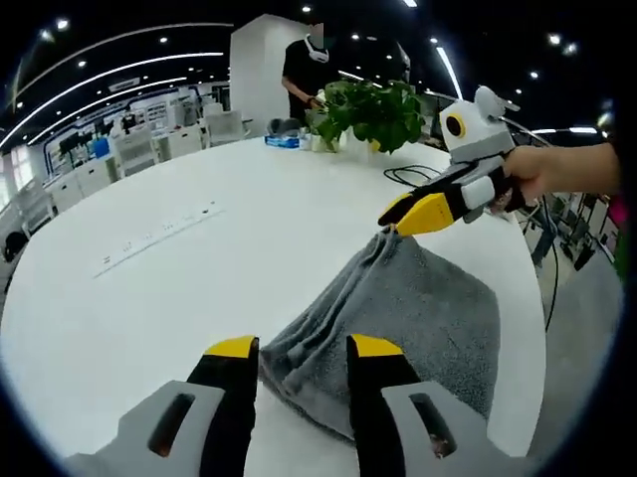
range to the white table at (199,288): 21 cm
Euclidean the person at (304,65)–the white table at (199,288): 161 cm
lens-to-point at (207,223) distance: 31 cm
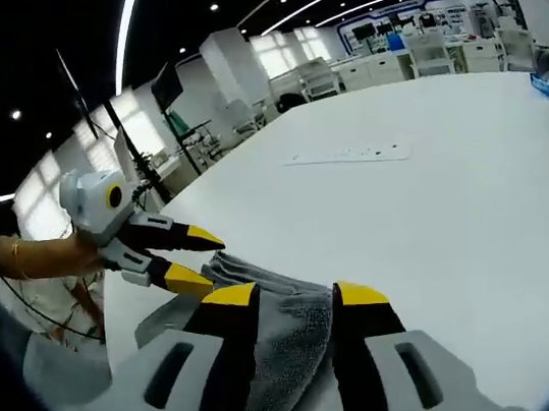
range to the towel at (293,343): 16 cm
Euclidean the point at (311,98)–the towel at (293,343): 285 cm
lens-to-point at (188,328) distance: 7 cm
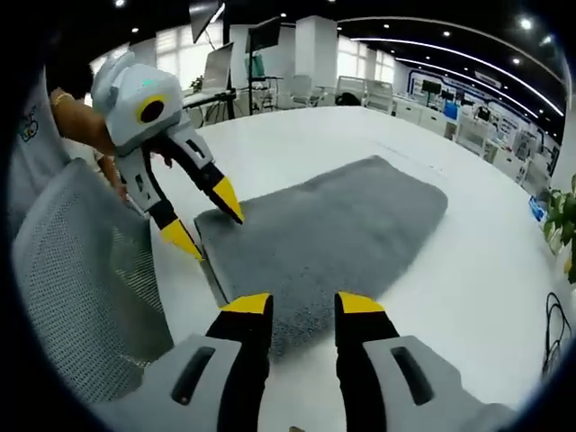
range to the towel at (333,234): 21 cm
Euclidean the towel at (333,234)–the point at (236,257): 11 cm
lens-to-point at (236,257) distance: 18 cm
